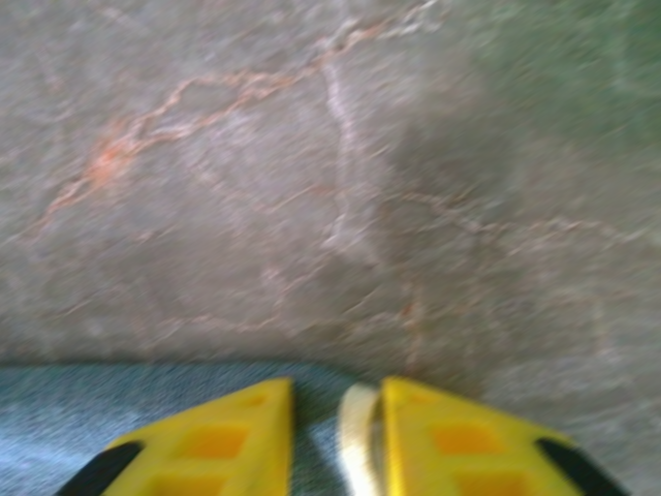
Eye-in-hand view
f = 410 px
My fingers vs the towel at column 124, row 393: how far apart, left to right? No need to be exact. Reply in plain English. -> It's 2 in left.
